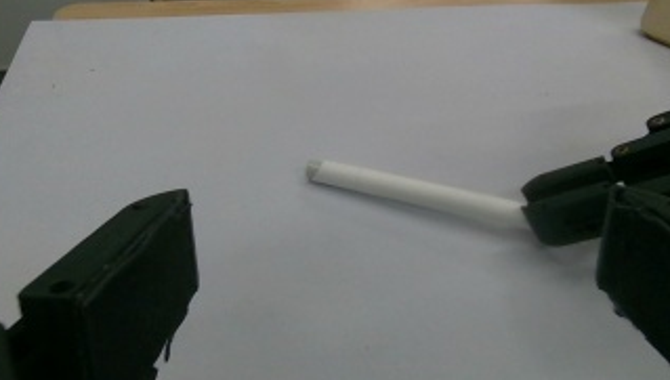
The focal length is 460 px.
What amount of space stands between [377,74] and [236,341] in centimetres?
23.5

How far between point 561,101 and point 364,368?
0.26m

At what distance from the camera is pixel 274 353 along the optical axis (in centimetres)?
17.6

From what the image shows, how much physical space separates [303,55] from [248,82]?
0.199 ft

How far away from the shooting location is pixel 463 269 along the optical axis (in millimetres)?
212

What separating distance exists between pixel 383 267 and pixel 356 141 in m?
0.10

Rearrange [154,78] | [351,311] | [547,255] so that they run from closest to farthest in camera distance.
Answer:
[351,311], [547,255], [154,78]

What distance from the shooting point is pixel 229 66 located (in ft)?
1.12

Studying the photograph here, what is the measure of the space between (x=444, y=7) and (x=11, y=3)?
3.922ft

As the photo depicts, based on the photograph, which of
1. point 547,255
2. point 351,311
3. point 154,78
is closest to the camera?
point 351,311

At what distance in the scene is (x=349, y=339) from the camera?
0.598 feet

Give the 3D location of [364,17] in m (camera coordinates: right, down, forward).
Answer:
(0.028, -0.164, 0.428)

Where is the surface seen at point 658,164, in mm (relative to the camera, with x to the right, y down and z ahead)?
(142, -11, 194)

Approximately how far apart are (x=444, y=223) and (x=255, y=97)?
15.7cm

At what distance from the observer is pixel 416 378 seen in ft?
0.56

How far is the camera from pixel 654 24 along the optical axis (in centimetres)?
42.7

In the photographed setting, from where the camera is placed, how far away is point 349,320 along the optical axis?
188 mm

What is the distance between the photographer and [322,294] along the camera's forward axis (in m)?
0.20

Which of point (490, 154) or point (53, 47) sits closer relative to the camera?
point (490, 154)

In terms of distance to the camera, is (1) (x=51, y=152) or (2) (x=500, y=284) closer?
(2) (x=500, y=284)

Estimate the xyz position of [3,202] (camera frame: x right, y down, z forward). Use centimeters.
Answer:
(-16.1, 0.6, 22.2)

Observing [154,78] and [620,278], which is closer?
[620,278]

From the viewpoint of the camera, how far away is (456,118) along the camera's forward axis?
309 millimetres
